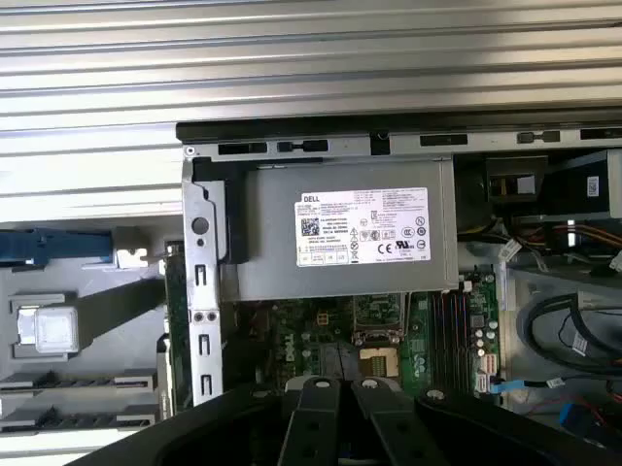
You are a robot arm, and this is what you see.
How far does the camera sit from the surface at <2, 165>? 376 millimetres
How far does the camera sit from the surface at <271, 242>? 223 millimetres
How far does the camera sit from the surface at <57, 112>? 376 millimetres
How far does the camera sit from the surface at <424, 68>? 377 millimetres
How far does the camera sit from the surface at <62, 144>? 377 millimetres
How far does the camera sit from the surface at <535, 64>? 378 millimetres
